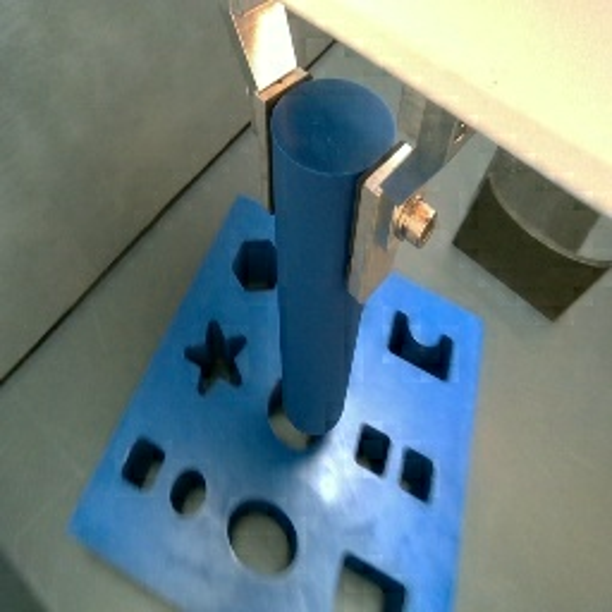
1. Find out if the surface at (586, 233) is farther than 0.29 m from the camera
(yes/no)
Yes
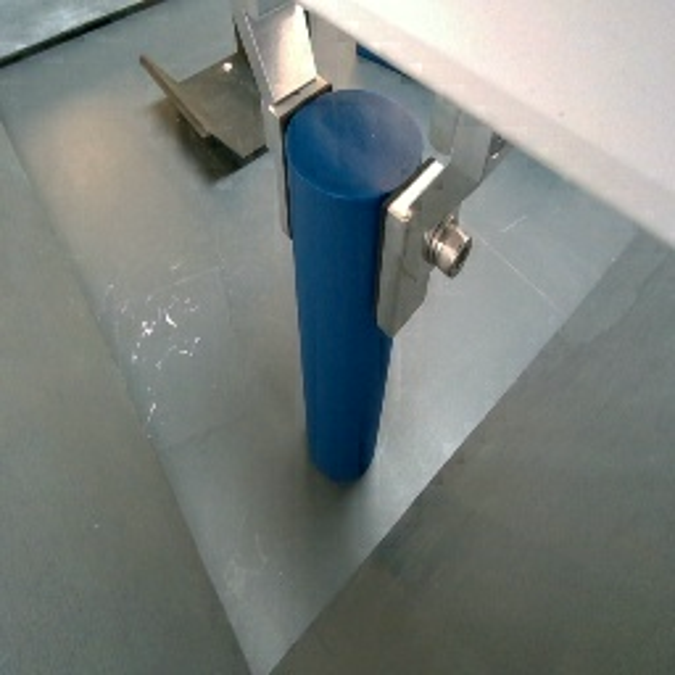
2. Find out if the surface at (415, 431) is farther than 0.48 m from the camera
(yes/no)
No
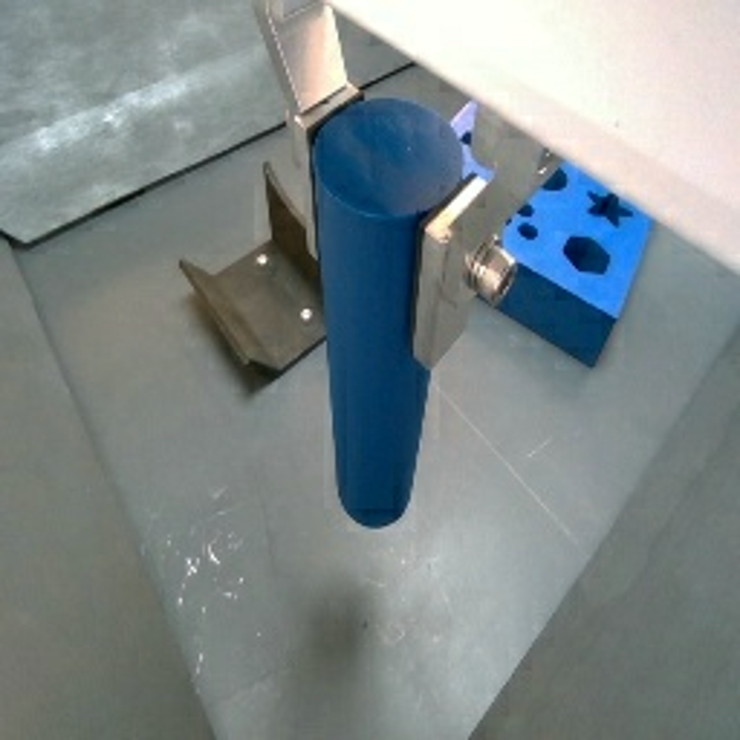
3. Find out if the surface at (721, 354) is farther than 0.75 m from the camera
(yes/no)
No
